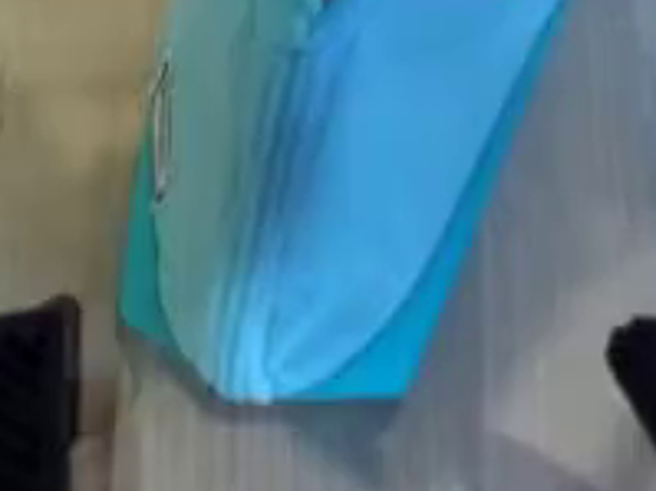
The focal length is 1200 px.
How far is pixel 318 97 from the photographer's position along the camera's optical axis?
233 mm

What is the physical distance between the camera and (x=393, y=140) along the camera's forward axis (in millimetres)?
261

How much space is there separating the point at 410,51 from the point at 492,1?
37 millimetres

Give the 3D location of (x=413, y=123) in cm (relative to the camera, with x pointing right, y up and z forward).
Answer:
(1.7, 2.6, 26.6)

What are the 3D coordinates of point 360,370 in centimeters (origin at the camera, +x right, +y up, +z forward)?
(0.7, -3.0, 29.5)

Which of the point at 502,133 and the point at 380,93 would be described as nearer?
the point at 380,93

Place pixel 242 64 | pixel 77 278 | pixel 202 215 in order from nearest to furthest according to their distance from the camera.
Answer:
pixel 242 64, pixel 202 215, pixel 77 278

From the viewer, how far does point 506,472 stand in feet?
1.016

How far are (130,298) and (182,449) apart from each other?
0.133 feet

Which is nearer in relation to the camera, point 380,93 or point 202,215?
point 380,93

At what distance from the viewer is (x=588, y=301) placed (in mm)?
330

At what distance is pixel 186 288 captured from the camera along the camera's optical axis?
27.3cm

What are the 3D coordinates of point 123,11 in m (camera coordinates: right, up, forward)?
(-0.059, 0.068, 0.346)

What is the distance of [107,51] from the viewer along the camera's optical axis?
0.340m

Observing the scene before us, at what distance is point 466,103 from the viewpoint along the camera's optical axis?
289mm

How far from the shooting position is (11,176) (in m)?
0.322

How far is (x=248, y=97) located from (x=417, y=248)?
70mm

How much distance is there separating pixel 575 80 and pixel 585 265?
0.180 feet

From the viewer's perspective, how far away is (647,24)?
0.363m

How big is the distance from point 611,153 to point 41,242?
156 millimetres

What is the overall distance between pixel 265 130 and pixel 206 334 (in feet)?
0.174

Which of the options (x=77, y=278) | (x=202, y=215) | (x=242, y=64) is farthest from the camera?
(x=77, y=278)
